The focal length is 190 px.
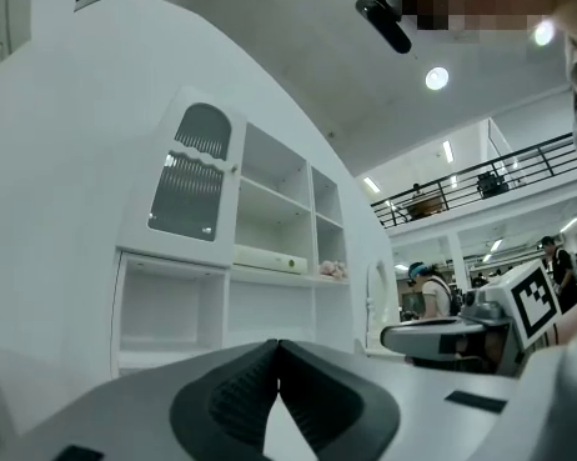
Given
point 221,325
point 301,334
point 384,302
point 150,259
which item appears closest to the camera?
point 150,259

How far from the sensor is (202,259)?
438mm

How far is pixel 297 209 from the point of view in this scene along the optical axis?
2.739ft

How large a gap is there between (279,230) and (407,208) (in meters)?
4.094

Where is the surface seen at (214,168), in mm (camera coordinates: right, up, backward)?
(-226, 197, -547)

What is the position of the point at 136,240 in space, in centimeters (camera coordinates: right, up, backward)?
(-33.0, -1.6, -33.9)

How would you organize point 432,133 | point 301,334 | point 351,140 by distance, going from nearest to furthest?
point 301,334 < point 432,133 < point 351,140

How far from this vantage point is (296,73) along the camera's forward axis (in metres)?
3.638

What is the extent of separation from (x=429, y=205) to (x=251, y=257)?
449.2 centimetres

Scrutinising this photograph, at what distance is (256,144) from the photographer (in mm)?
853

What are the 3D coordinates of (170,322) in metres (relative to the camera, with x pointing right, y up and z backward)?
(-0.399, -0.310, -0.523)

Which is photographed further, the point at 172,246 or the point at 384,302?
the point at 384,302

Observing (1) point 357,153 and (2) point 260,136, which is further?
(1) point 357,153

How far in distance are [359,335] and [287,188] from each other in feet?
3.942

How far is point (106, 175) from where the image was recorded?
49.7 centimetres

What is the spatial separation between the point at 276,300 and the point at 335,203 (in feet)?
2.137

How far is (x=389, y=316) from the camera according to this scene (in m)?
1.755

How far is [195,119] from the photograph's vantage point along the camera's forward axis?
54.8cm

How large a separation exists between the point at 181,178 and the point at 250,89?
4.099ft

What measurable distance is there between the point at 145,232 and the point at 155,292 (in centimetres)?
28.8

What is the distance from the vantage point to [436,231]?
3.251 meters

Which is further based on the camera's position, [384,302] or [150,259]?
[384,302]

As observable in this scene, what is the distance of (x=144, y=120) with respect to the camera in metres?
0.640
